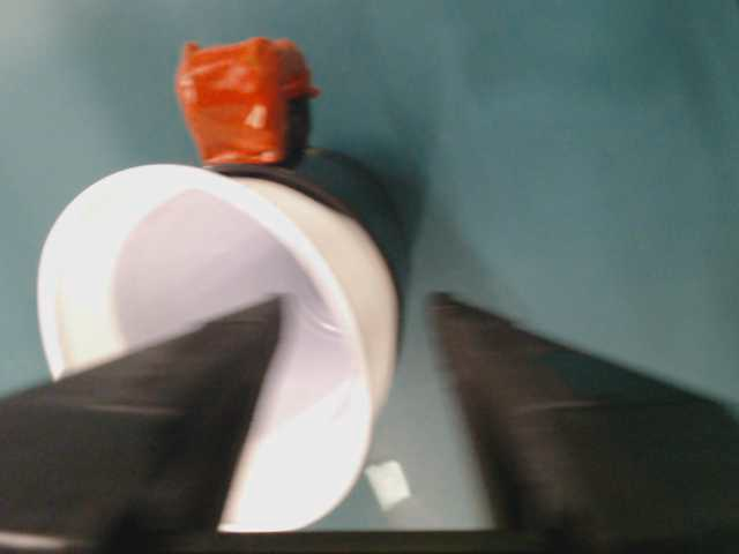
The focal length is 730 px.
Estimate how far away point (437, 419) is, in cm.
24.6
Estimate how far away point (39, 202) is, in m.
0.23
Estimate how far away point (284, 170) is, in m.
0.15
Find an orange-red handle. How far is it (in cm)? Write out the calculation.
Pixel: (244, 97)
Edges: (244, 164), (249, 39)
Span in the image = √((249 − 244)² + (164 − 39)²) = 125 px
Physical span ≈ 2.6 cm
Depth = focal length × physical span / span in the image = 730 × 2.6 / 125 = 15.2 cm
